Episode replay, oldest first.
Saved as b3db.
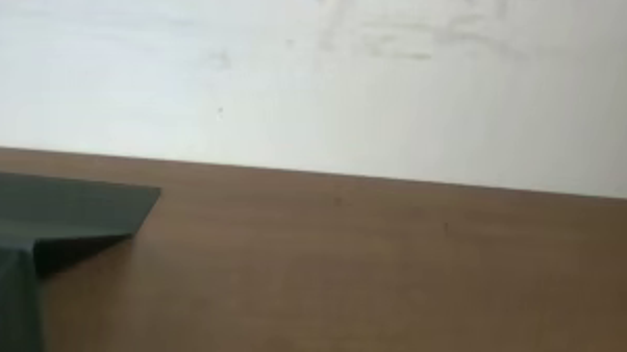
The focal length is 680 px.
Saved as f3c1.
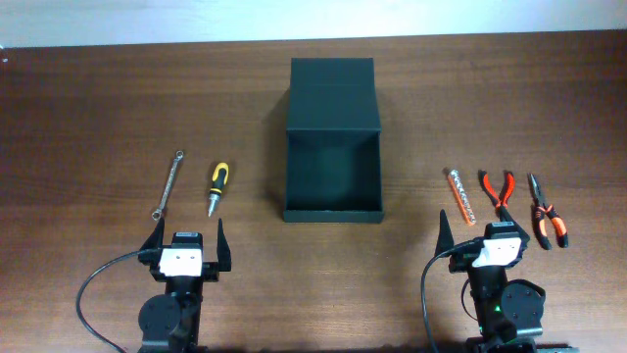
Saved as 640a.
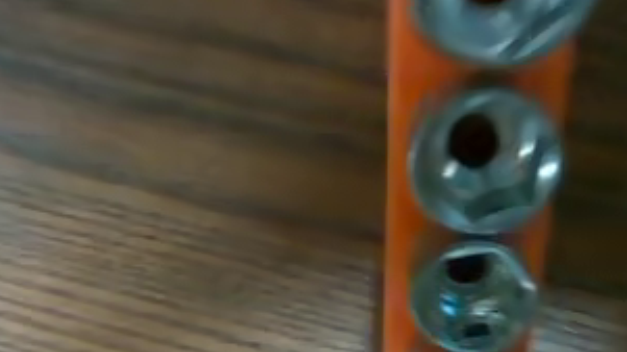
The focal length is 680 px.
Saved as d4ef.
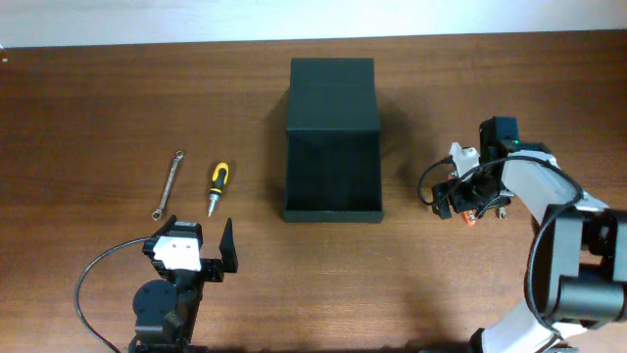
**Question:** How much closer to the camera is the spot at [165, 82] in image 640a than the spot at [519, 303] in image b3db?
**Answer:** 15 in

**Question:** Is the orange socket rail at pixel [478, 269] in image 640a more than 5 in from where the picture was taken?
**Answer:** No

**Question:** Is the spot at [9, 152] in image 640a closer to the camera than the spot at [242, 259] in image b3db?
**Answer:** Yes

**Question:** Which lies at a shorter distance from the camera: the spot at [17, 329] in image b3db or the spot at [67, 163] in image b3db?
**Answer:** The spot at [17, 329] in image b3db

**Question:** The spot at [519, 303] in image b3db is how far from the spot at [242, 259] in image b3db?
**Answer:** 8 in

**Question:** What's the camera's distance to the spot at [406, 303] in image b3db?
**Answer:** 18 in

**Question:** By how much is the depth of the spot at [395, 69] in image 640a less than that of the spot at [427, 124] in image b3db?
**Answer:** 21 in

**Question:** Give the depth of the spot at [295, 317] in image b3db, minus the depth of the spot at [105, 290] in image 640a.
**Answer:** 13 in

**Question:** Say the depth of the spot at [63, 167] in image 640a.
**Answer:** 4 in

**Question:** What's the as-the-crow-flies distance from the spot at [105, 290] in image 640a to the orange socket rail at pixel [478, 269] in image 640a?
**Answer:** 2 in

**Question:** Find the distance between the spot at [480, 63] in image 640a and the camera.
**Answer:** 3 in

